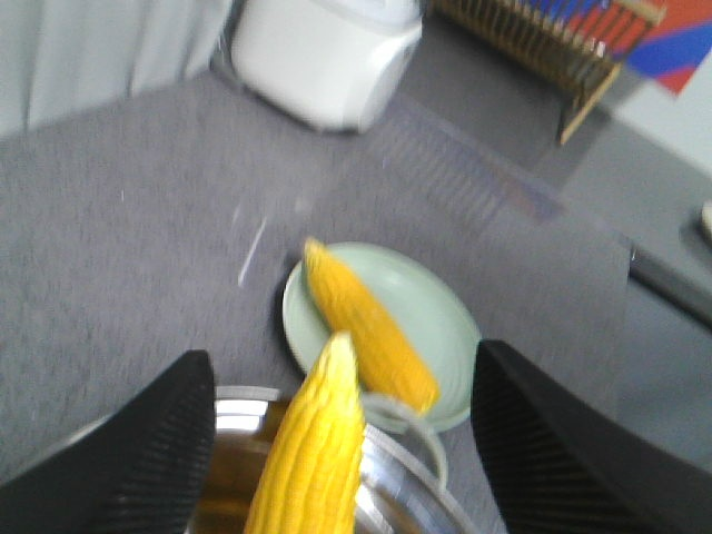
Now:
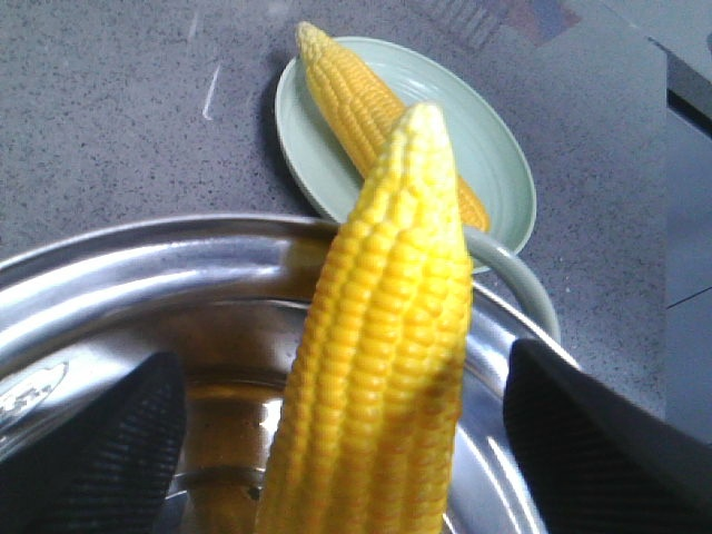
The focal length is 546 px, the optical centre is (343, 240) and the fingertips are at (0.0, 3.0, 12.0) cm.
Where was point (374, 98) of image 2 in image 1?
[354, 297]
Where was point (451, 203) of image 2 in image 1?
[348, 393]
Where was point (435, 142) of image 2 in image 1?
[341, 359]
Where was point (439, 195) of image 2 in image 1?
[341, 389]
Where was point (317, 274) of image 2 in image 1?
[276, 431]
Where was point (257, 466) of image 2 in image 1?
out of view
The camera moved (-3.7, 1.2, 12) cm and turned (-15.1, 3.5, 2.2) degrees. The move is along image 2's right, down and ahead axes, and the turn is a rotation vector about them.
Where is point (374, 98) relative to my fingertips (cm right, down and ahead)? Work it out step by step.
Same point in image 1: (354, 297)
Lens distortion: small
Corrected for the turn = (354, 297) rotated by (15.1, -3.5, -2.2) degrees = (320, 152)
Disparity in x = 320 - 374 = -54 px
Pixels from centre = 320 - 343 = -23 px
Depth = (focal length * move right - pixels from centre * move ahead) / disparity = (546 * (-3.7) - (-23) * 12) / (-54) = (-2020.2 - (-276)) / (-54) = -1744.2 / (-54) = 32.3 cm
Right of the camera = (x - centre x) * depth / focal length = (374 - 343) * 32.3 / 546 = 1.8 cm
Down from the camera = (y - centre y) * depth / focal length = (98 - 240) * 32.3 / 546 = -8.4 cm
Offset = (right, down, depth) - fingertips = (1.8, -8.4, 32.3) - (0.0, 3.0, 12.0) = (1.8, -11.4, 20.3) cm
Is that point where the fingertips would close? no
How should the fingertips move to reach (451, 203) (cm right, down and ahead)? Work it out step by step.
Same point in image 1: (348, 393)
Lens distortion: small
Corrected for the turn = (348, 393) rotated by (15.1, -3.5, -2.2) degrees = (318, 246)
Disparity in x = 318 - 451 = -133 px
Pixels from centre = 318 - 343 = -25 px
Depth = (focal length * move right - pixels from centre * move ahead) / disparity = (546 * (-3.7) - (-25) * 12) / (-133) = (-2020.2 - (-300)) / (-133) = -1720.2 / (-133) = 12.9 cm
Right of the camera = (x - centre x) * depth / focal length = (451 - 343) * 12.9 / 546 = 2.6 cm
Down from the camera = (y - centre y) * depth / focal length = (203 - 240) * 12.9 / 546 = -0.9 cm
Offset = (right, down, depth) - fingertips = (2.6, -0.9, 12.9) - (0.0, 3.0, 12.0) = (2.6, -3.9, 0.9) cm
Is that point where the fingertips would close? no
